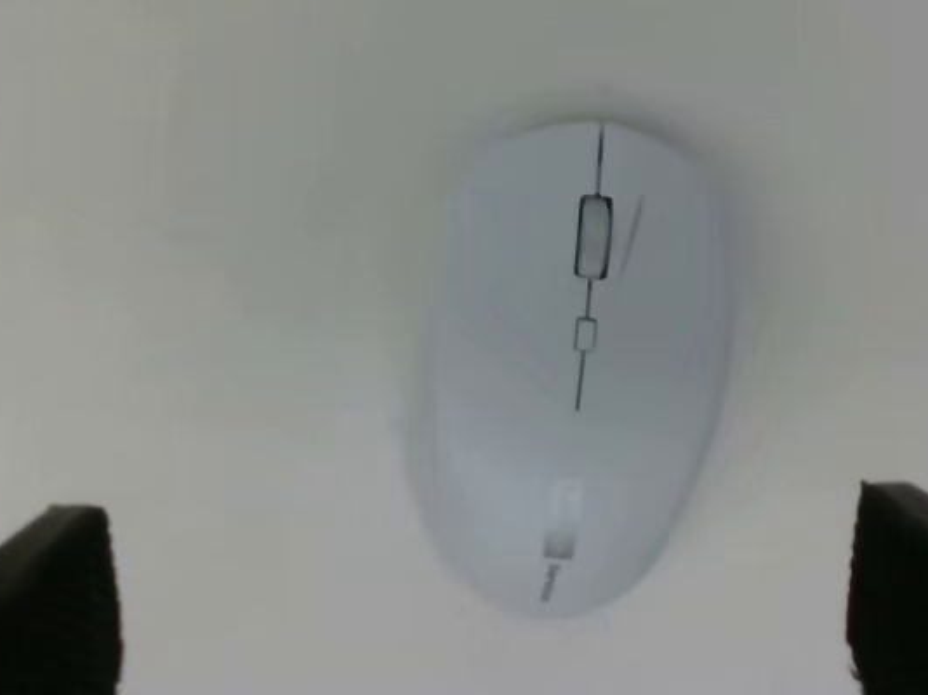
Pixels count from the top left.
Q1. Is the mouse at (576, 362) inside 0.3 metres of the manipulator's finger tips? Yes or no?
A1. Yes

